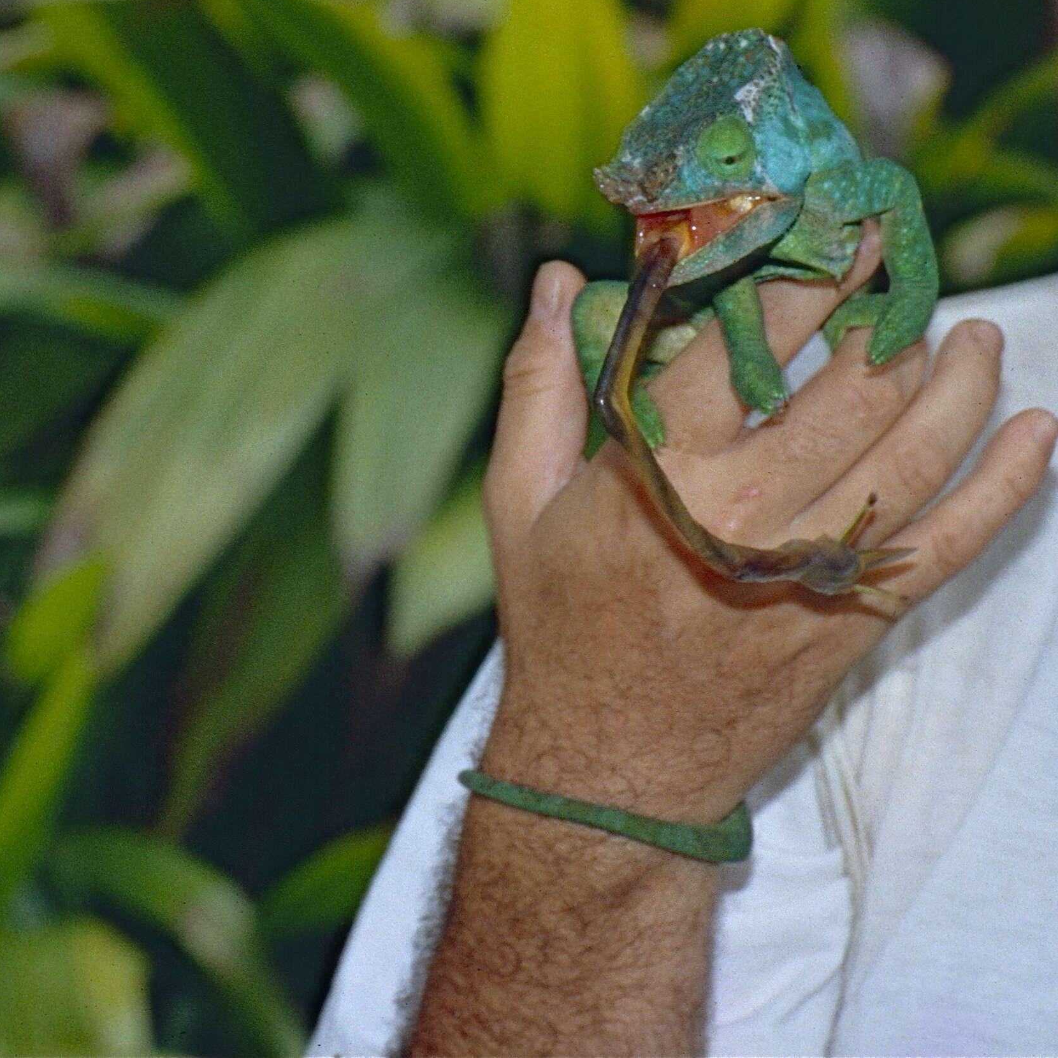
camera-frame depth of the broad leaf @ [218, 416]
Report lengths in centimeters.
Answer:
92.8
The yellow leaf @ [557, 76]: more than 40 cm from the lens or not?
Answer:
yes
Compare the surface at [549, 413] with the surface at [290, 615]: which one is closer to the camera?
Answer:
surface at [549, 413]
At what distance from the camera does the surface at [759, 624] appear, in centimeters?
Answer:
58.1
